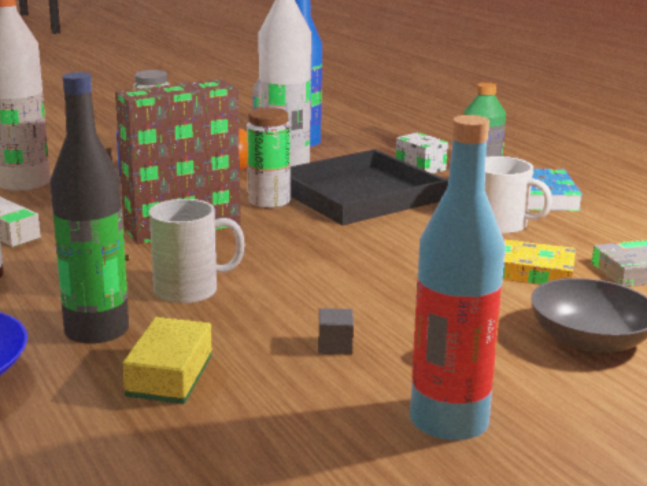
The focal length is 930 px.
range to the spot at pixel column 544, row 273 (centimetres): 120
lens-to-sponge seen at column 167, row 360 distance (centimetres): 93
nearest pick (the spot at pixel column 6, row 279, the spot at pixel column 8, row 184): spot at pixel column 6, row 279
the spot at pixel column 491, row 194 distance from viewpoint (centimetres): 135
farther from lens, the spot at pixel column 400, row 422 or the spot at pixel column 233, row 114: spot at pixel column 233, row 114
